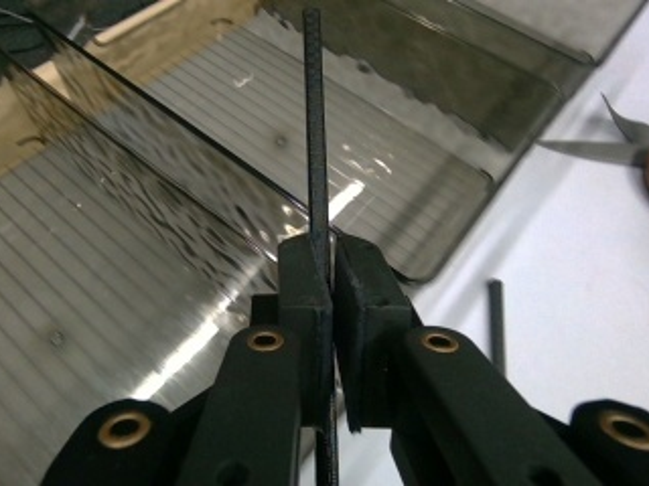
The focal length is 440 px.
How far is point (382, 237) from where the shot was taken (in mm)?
272

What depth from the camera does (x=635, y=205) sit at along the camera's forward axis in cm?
31.3

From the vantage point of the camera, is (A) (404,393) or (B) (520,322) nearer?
(A) (404,393)

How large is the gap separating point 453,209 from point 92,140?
8.46 inches

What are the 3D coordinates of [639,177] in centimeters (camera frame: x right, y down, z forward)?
(22.0, -4.6, 32.7)

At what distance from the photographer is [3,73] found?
0.23 m

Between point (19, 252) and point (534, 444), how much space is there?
10.55 inches

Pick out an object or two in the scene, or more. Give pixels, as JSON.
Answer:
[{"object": "thin black chopstick", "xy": [317, 132]}]

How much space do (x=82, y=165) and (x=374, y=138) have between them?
19.0cm

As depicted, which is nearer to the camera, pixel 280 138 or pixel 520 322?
pixel 520 322

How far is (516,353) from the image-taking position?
9.83 inches

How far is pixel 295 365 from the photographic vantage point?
0.214ft

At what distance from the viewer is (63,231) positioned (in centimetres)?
24.4

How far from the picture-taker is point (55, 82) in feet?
0.86

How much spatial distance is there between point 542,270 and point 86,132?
0.879ft

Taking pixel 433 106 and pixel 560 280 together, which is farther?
pixel 433 106

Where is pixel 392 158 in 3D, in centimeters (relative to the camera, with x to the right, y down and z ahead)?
(4.5, -5.7, 30.4)

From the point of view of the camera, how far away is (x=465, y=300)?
26.0cm
